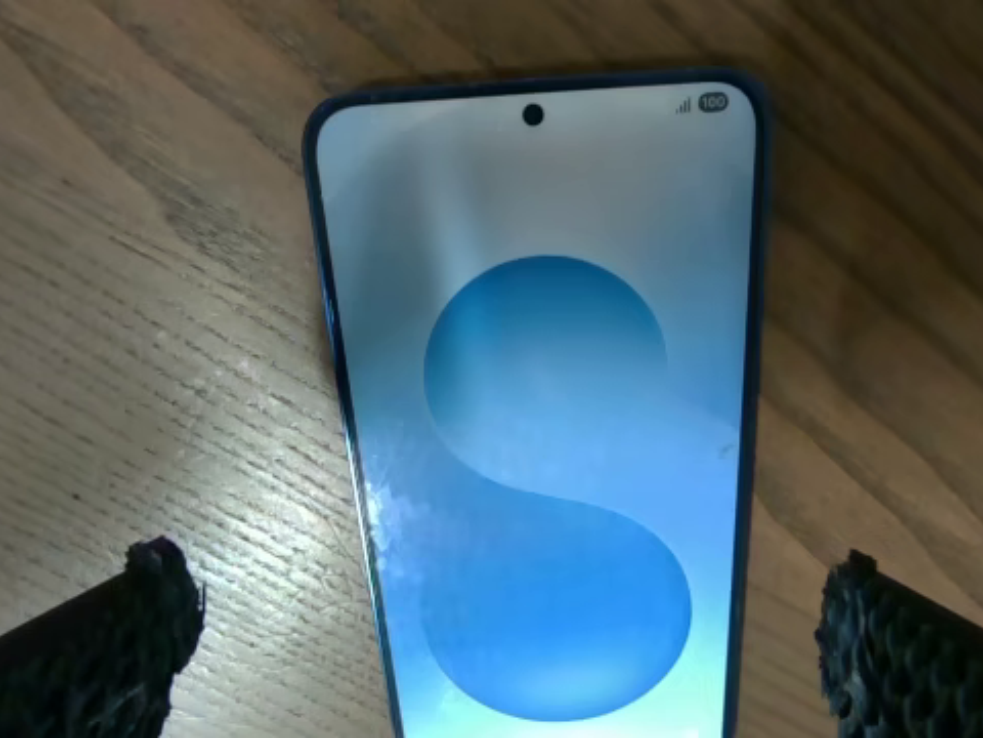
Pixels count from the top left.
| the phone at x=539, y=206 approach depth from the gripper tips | 41 mm. |
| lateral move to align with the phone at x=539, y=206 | 6 mm to the right. |
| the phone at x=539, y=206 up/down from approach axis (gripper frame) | 48 mm up. |
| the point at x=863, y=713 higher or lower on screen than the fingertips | Lower. |
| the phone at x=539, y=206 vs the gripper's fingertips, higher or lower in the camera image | Higher. |
